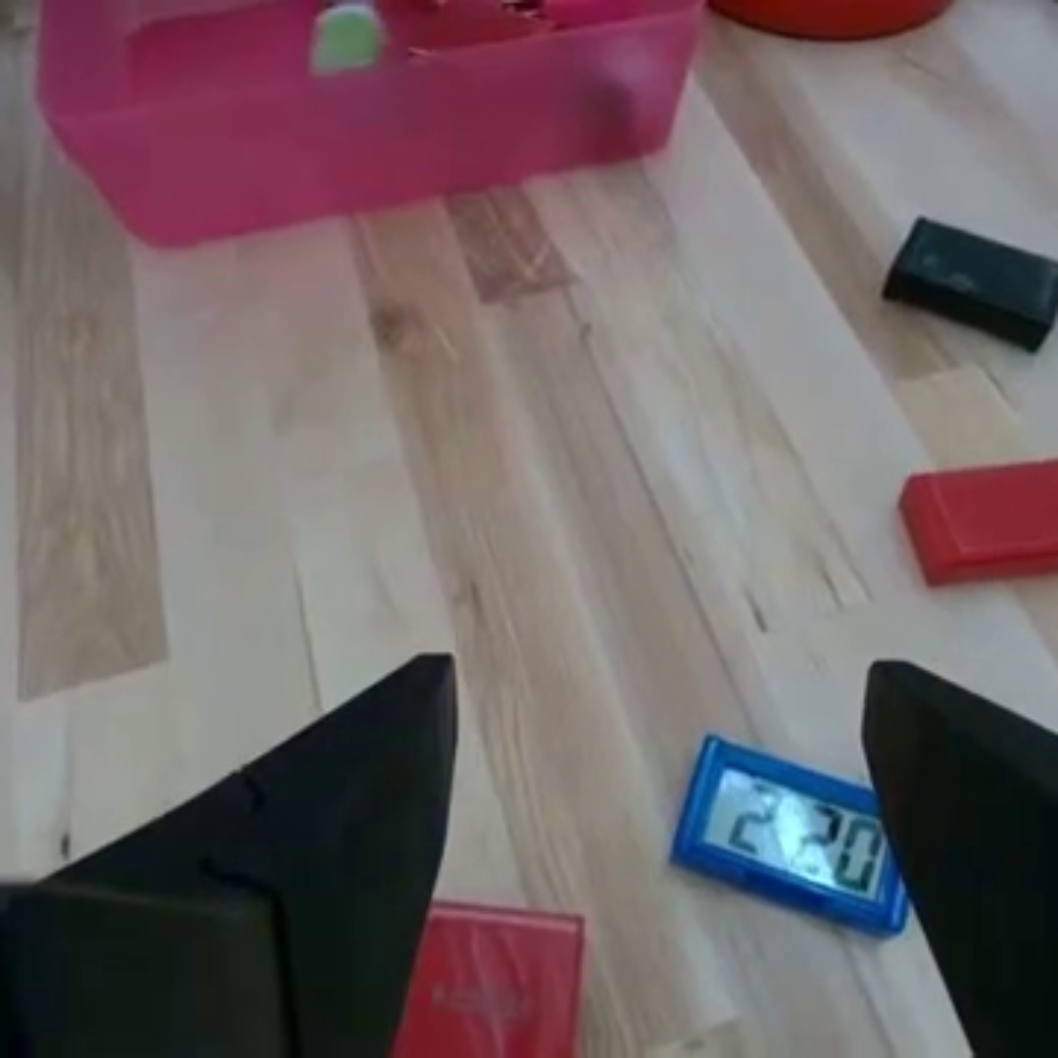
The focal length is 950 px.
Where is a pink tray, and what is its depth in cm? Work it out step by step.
Location: (230, 145)
Endpoints: (51, 123), (671, 123)
Size in the image = 671 − 51 = 620 px
Real size ≈ 23.9 cm
Distance = focal length × real size ÷ size in the image = 950 × 23.9 ÷ 620 = 36.6 cm
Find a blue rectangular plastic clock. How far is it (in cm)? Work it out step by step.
Location: (780, 827)
Endpoints: (780, 899), (823, 777)
Size in the image = √((823 − 780)² + (899 − 777)²) = 129 px
Real size ≈ 3.4 cm
Distance = focal length × real size ÷ size in the image = 950 × 3.4 ÷ 129 = 25.0 cm
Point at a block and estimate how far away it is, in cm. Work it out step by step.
Location: (1015, 518)
Endpoints: (1007, 464), (1019, 575)
Size in the image = √((1019 − 1007)² + (575 − 464)²) = 112 px
Real size ≈ 3.7 cm
Distance = focal length × real size ÷ size in the image = 950 × 3.7 ÷ 112 = 31.4 cm
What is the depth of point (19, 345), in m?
0.36
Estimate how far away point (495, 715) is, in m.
0.28
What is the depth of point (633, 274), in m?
0.38
